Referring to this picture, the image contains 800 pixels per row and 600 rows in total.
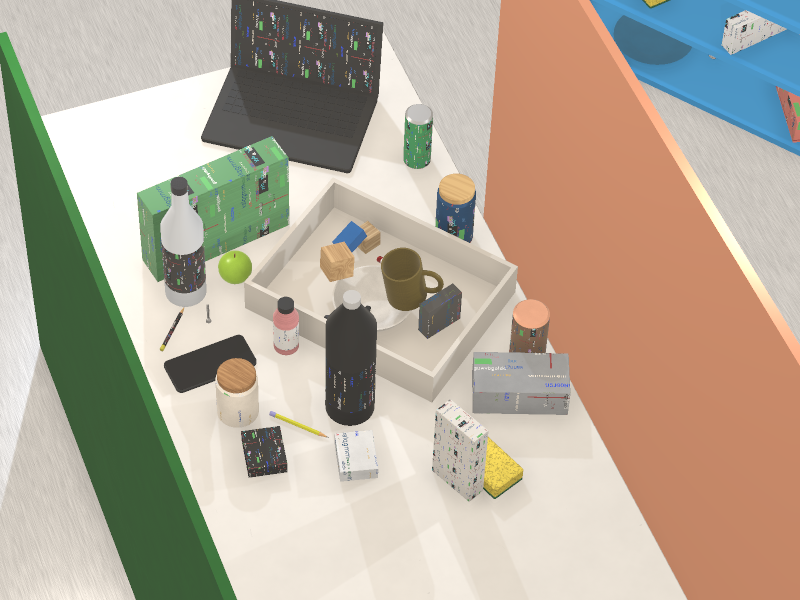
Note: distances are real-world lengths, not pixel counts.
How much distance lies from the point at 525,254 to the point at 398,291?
39.67 inches

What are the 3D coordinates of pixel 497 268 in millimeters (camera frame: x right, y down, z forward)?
(179, -58, 4599)

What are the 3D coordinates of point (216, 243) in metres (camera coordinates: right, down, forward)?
(-0.339, -0.105, 4.638)

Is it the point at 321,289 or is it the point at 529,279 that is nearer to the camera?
the point at 321,289

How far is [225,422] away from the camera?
4418mm

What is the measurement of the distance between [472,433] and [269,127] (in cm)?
93.4

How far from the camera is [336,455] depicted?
439.1cm

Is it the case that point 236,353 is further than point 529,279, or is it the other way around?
point 529,279

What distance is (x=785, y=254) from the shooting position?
5649 mm

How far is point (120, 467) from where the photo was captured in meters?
4.694

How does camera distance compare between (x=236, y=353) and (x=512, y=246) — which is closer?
(x=236, y=353)

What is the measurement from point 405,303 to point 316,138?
484 mm

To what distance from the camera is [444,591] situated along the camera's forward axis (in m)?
4.227

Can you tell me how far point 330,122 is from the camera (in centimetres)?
486.9

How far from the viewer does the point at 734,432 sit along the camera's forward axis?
4.559 meters

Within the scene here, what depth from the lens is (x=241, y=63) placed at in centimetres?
494.3

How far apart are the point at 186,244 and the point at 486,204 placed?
131.2 centimetres

